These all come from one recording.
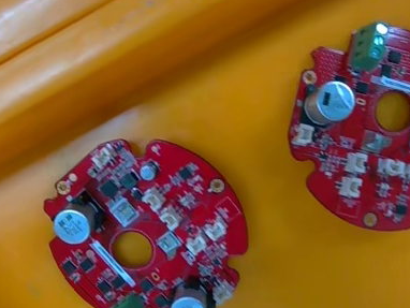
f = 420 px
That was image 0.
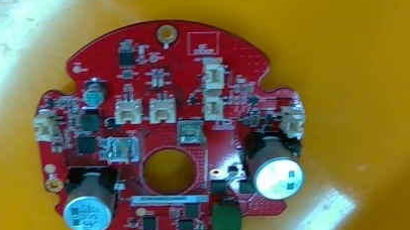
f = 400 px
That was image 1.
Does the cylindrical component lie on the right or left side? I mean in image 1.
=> left
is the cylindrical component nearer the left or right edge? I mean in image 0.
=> right
